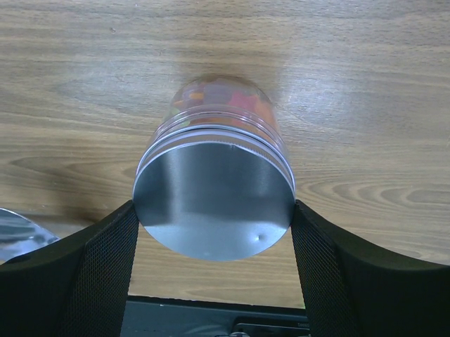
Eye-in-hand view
**longest dimension the silver-lidded jar
A) 11.1 centimeters B) 16.9 centimeters C) 25.6 centimeters**
A

**From this photo, how wide is the silver-lidded jar?
A) 10.3 centimeters B) 4.9 centimeters C) 7.1 centimeters**
C

**What's the depth of the silver-lidded jar in this frame?
A) 12.5 centimeters B) 6.5 centimeters C) 23.9 centimeters D) 45.7 centimeters**
A

